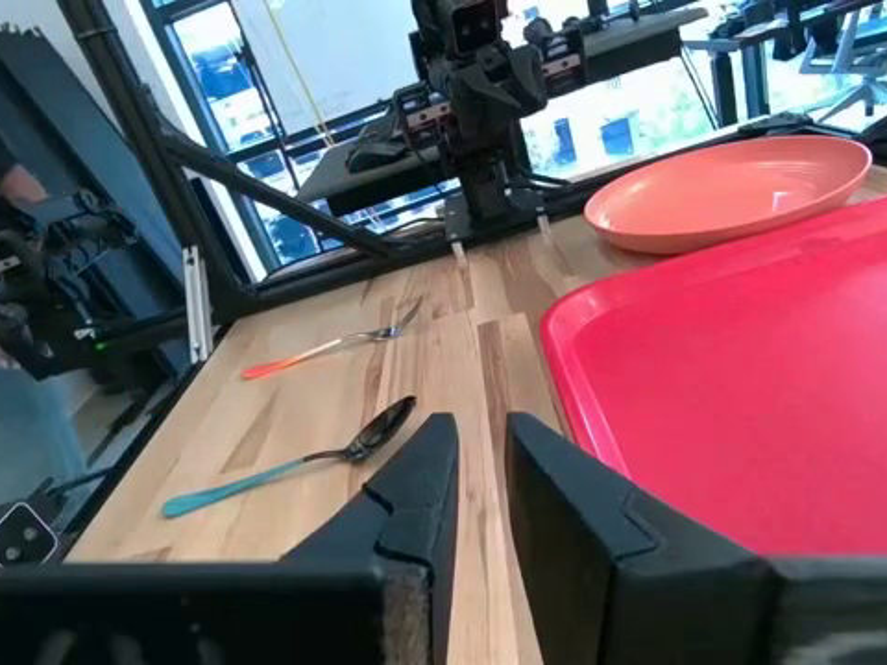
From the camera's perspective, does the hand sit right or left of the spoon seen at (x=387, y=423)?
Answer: Right.
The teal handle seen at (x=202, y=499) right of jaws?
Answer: No.
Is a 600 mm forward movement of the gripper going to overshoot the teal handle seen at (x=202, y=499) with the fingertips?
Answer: Yes.
